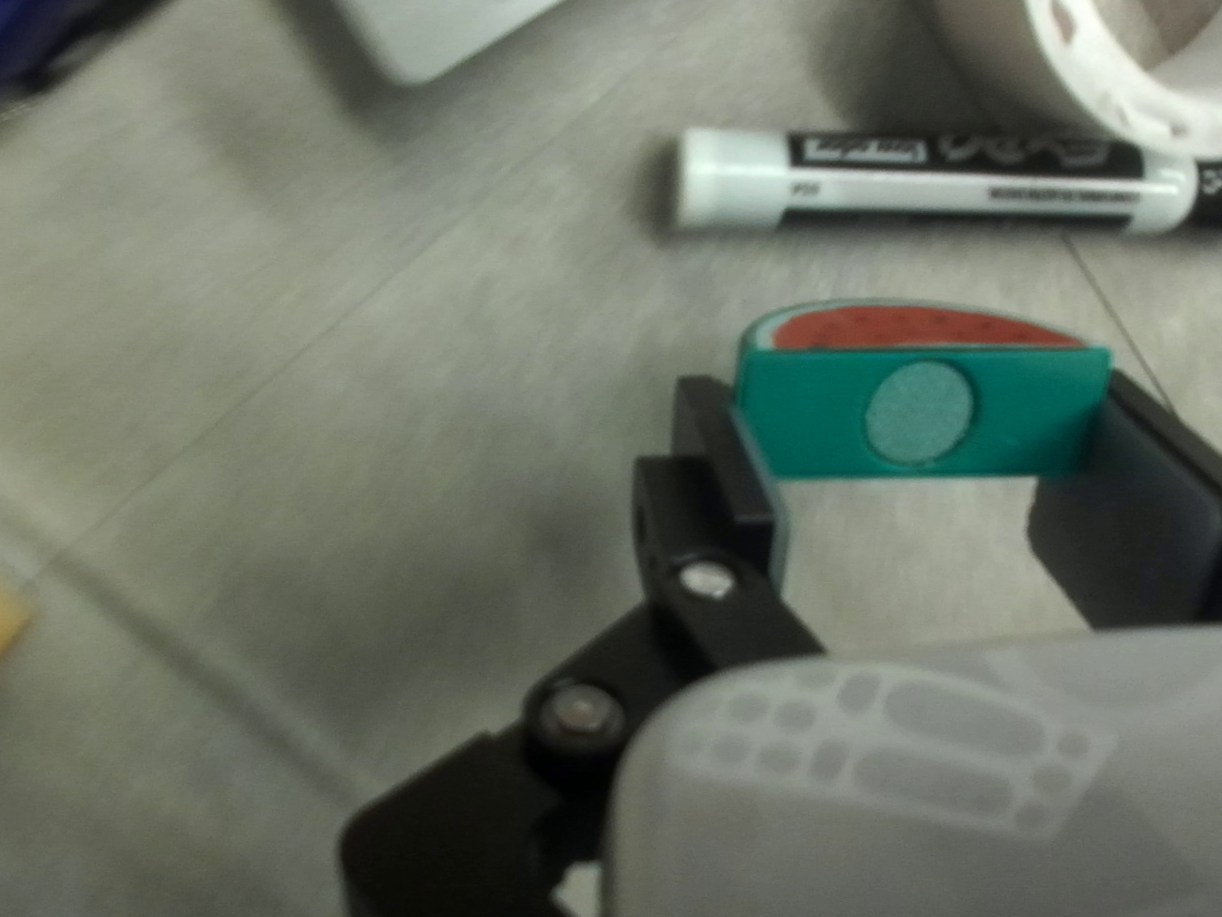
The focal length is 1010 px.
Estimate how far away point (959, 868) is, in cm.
6.6
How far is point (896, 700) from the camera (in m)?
0.078
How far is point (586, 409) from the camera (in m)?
0.199
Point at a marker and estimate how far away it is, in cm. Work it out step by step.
Position in the image: (765, 178)
Edges: (1008, 221), (1009, 136)
Size in the image = sqrt((1009 - 1008)**2 + (221 - 136)**2) = 85 px
Real size ~ 1.4 cm
Depth = focal length * real size / size in the image = 1010 * 1.4 / 85 = 16.6 cm
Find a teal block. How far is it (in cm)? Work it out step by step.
Position in the image: (953, 410)
Edges: (740, 408), (1094, 416)
Size in the image = sqrt((1094 - 740)**2 + (416 - 408)**2) = 354 px
Real size ~ 4.9 cm
Depth = focal length * real size / size in the image = 1010 * 4.9 / 354 = 14.0 cm
